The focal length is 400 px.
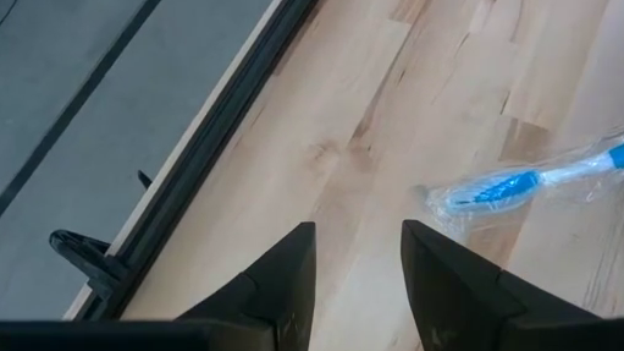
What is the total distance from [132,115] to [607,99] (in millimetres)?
1665

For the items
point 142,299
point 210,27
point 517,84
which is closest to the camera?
point 517,84

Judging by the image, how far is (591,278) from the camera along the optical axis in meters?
0.226

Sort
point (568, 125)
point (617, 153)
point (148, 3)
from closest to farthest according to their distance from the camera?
point (617, 153) < point (568, 125) < point (148, 3)

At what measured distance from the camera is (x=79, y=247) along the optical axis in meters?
0.293

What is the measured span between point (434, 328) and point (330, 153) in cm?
22.7

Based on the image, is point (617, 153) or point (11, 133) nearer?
point (617, 153)

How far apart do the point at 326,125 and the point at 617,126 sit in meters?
0.201

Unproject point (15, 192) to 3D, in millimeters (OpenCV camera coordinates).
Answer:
(-1219, 69, 1657)

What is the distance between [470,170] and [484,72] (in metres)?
0.081

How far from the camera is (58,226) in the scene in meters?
1.526

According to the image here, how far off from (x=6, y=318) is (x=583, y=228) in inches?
70.74

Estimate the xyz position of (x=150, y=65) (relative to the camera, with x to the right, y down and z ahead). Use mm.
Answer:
(-690, -472, 1700)

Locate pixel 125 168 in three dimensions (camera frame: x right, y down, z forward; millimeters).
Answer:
(-715, -29, 1536)

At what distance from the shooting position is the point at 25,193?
1639mm

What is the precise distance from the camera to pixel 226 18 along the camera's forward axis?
1.672 metres

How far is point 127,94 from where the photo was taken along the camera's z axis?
1.677 metres

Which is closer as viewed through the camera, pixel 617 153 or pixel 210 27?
pixel 617 153

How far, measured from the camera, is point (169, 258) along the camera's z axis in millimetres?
310

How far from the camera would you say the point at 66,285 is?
1.416 m

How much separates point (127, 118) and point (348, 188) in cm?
156.6

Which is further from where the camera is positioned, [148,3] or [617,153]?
[148,3]

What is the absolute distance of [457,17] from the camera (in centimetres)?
31.7
